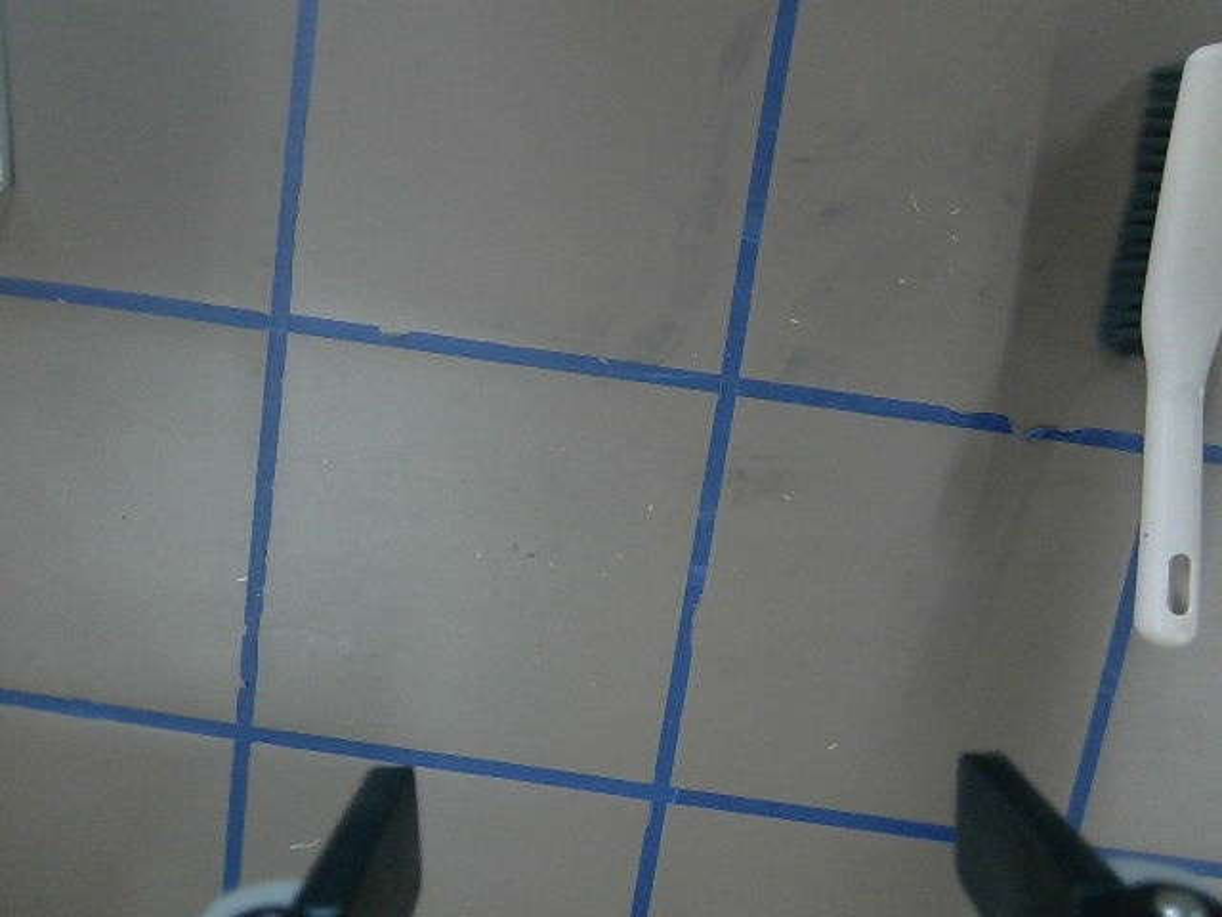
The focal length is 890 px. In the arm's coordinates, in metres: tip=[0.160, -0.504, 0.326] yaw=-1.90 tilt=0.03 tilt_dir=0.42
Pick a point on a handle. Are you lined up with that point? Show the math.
Handle: pixel (1169, 549)
Going straight down, the gripper lands at: (652, 515)
Error right in the image ≈ 0.233 m
Error up in the image ≈ -0.008 m
Image right, in the arm's axes = (cos(yaw), sin(yaw)) = (cos(-1.90), sin(-1.90)) = (-0.323, -0.946)
Image up, in the arm's axes = (-sin(yaw), cos(yaw)) = (0.946, -0.323)
Move = error right · image right + error up · image up = 0.233 · (-0.323, -0.946) + (-0.008) · (0.946, -0.323) = (-0.083, -0.218) m
Target = tip + move = (0.160, -0.504) + (-0.083, -0.218) = (0.077, -0.722) m
Length of the move = √((-0.083)² + (-0.218)²) = 0.233 m
Lined up (within 0.02 m)? 0.233 ≥ 0.02, so no
